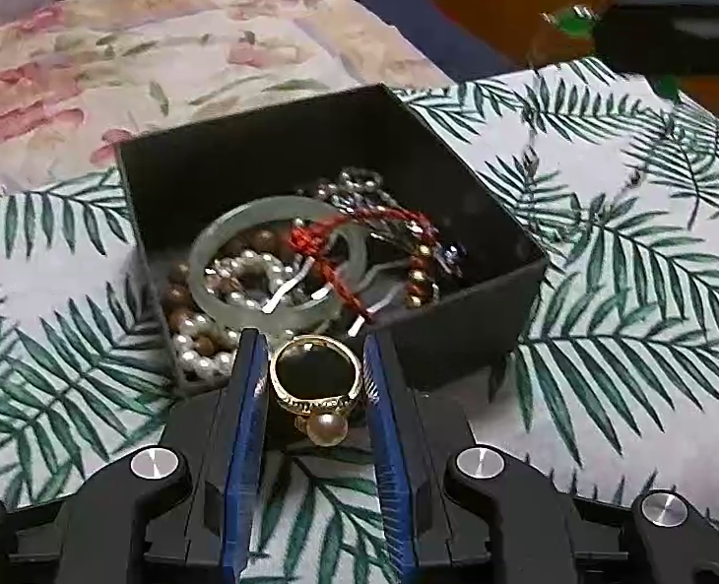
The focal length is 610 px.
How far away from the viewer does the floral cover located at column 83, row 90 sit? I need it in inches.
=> 35.9 inches
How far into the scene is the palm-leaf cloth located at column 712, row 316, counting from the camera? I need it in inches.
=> 10.2 inches
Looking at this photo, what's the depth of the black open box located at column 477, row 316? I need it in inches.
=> 8.0 inches
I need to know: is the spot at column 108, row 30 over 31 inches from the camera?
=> yes
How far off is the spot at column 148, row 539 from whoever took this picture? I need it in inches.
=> 2.8 inches
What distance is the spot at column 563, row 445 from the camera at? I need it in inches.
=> 8.6 inches
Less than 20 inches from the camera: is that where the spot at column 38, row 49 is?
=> no
